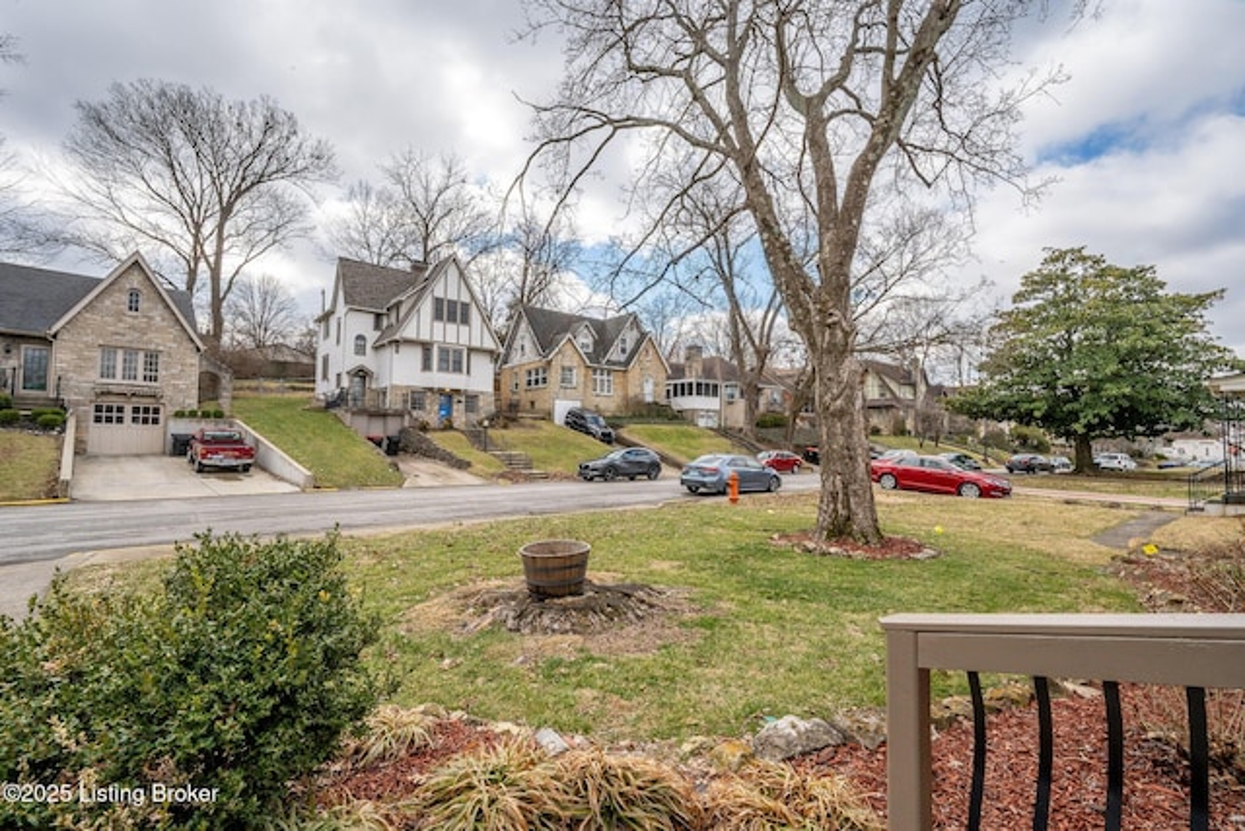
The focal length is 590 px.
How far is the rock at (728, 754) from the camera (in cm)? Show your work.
Edges: (709, 755), (753, 755)
Real size ~ 24.9 cm
Size in the image = 753 - 709 = 44 px
Depth = focal length * real size / size in the image = 590 * 24.9 / 44 = 333.9 cm
